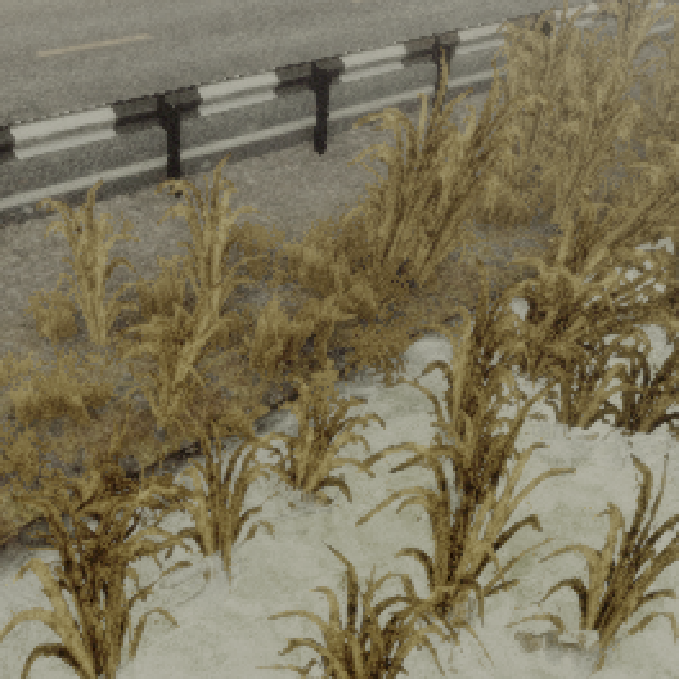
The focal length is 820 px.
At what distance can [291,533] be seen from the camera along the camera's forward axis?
578 cm

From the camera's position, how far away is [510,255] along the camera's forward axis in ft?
27.2

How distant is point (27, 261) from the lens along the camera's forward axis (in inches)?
287

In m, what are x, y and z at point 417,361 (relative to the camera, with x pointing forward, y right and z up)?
(7.09, 0.64, -0.24)

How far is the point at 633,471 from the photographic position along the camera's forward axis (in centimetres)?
649

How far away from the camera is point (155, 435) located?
5614 millimetres

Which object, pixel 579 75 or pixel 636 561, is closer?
pixel 636 561

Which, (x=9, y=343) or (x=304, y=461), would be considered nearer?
(x=304, y=461)

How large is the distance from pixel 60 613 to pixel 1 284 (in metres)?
4.07

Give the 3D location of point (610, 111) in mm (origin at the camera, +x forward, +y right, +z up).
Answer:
(8182, 2430, 1983)

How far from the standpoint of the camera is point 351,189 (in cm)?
915

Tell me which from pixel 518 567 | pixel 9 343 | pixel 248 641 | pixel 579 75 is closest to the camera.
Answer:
pixel 248 641

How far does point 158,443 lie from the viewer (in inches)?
220

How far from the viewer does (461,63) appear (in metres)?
12.7

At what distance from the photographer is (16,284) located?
695 cm

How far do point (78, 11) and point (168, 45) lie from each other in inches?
92.8

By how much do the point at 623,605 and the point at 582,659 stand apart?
28.9 inches

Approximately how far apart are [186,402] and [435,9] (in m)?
11.3

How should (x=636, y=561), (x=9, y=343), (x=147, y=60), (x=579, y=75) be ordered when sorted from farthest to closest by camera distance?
(x=147, y=60)
(x=579, y=75)
(x=9, y=343)
(x=636, y=561)

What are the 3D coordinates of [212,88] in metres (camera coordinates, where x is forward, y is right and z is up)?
(8.75, -1.33, 2.45)

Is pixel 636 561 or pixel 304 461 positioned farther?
pixel 304 461

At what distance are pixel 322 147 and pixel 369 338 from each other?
378 centimetres

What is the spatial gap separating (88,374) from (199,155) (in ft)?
12.9
